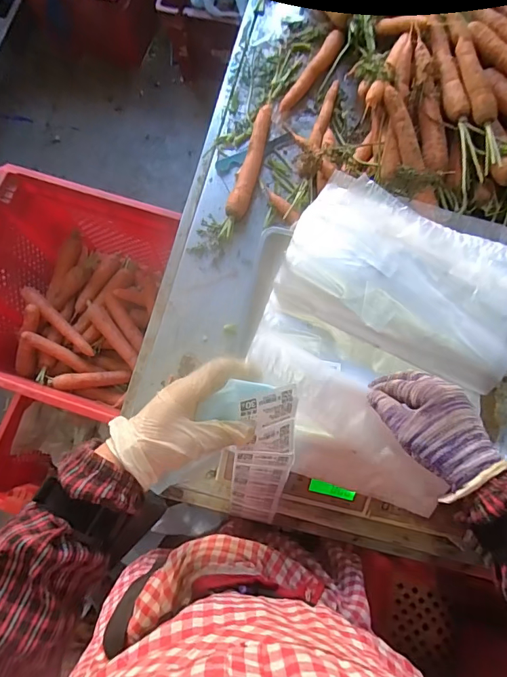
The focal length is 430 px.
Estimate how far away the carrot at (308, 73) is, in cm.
73.2
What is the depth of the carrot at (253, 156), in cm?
68.5
